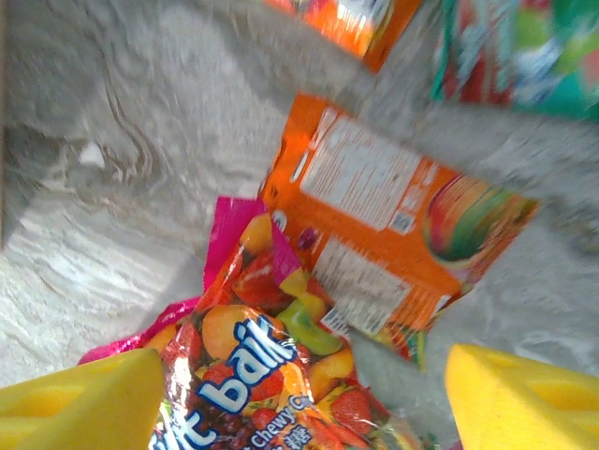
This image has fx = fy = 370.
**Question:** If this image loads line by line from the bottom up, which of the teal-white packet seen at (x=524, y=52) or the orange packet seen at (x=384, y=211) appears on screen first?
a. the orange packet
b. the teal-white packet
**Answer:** a. the orange packet

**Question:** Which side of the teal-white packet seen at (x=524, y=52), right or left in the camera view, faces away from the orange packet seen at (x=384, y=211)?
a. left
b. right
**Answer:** b. right

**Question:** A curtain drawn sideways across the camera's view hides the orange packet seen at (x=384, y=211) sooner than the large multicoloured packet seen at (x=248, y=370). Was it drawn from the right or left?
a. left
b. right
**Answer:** b. right

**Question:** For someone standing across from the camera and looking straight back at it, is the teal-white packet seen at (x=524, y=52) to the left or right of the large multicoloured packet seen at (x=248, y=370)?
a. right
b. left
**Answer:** b. left

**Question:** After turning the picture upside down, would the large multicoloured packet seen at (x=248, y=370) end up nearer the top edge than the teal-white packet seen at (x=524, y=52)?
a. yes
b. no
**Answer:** a. yes

